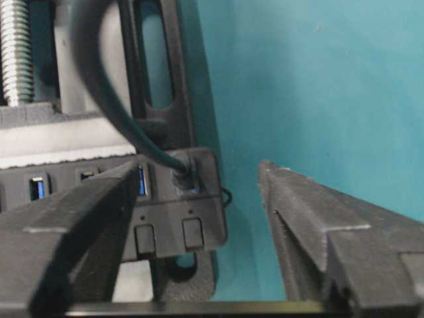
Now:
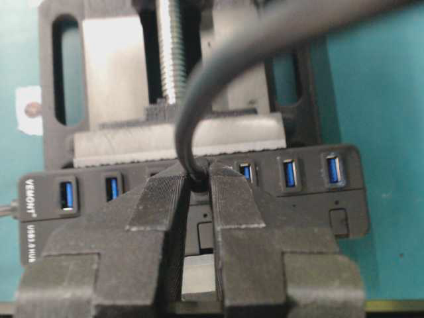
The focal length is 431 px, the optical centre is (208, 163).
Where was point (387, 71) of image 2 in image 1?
[266, 73]
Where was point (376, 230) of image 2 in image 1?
[255, 238]
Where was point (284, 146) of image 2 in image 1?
[134, 151]
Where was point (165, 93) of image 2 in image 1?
[6, 95]
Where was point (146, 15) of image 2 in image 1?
out of view
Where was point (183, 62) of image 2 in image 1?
[28, 61]
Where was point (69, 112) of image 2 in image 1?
out of view
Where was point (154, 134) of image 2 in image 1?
out of view
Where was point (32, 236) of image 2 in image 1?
out of view
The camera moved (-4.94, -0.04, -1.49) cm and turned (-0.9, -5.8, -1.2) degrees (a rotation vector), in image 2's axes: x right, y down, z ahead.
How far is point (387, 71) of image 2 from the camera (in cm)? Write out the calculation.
In image 1: (266, 73)
Lens distortion: small
With the camera's turn undone = (266, 73) rotated by (0.9, 5.8, 1.2) degrees = (313, 66)
Shift in x = 313 - 387 = -74 px
Pixels from centre = 313 - 208 = 105 px
Depth = (focal length * move right - pixels from centre * move ahead) / shift = (431 * (-4.94) - 105 * (-1.49)) / (-74) = (-2129.14 - (-156.45)) / (-74) = -1972.69 / (-74) = 26.7 cm
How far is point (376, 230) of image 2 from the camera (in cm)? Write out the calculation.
In image 1: (255, 238)
Lens distortion: small
With the camera's turn undone = (255, 238) rotated by (0.9, 5.8, 1.2) degrees = (298, 234)
Shift in x = 298 - 376 = -78 px
Pixels from centre = 298 - 208 = 90 px
Depth = (focal length * move right - pixels from centre * move ahead) / shift = (431 * (-4.94) - 90 * (-1.49)) / (-78) = (-2129.14 - (-134.1)) / (-78) = -1995.04 / (-78) = 25.6 cm
